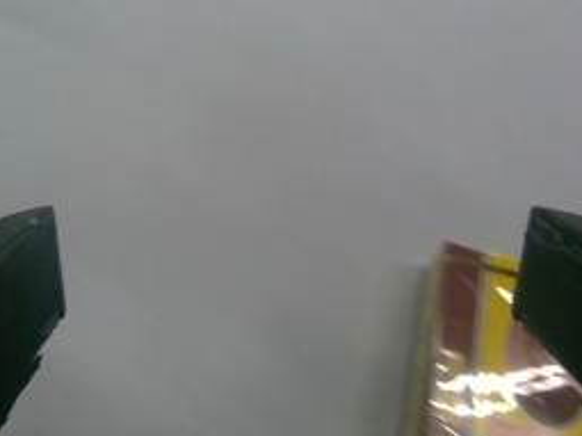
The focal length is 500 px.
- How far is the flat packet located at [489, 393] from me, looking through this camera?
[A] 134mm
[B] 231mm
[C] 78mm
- [A] 134mm
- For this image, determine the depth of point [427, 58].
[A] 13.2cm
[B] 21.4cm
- [B] 21.4cm
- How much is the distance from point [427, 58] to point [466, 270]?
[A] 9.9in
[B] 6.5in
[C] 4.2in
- [C] 4.2in
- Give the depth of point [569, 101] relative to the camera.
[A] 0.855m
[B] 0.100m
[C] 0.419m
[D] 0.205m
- [D] 0.205m
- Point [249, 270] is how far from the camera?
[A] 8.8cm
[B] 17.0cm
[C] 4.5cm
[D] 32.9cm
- [B] 17.0cm
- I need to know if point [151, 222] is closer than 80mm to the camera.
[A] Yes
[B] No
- [B] No
